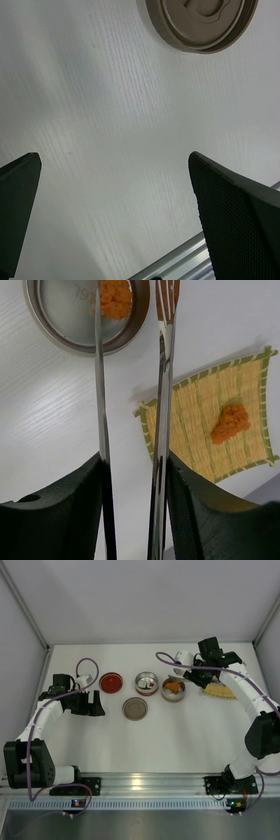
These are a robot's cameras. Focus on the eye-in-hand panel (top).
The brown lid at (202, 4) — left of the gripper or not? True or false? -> False
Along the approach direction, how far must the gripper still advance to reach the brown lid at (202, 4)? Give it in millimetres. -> 161 mm forward.
